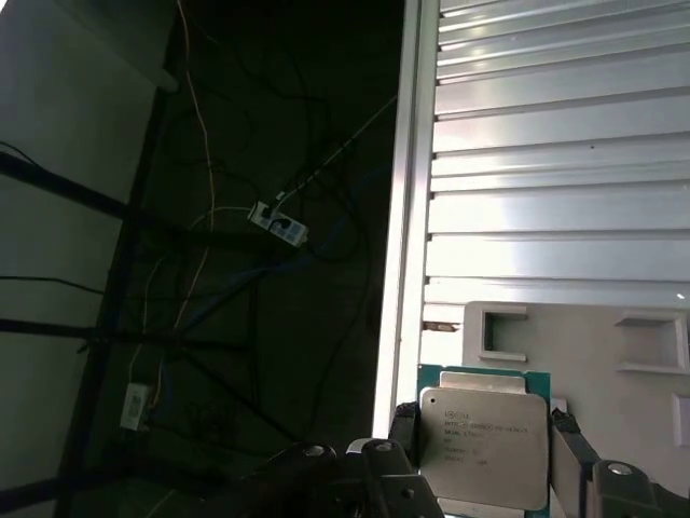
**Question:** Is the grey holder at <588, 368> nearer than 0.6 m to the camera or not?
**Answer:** Yes.

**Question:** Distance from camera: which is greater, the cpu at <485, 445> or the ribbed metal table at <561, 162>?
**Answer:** ribbed metal table

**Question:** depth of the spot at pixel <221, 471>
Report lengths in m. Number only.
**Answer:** 1.288

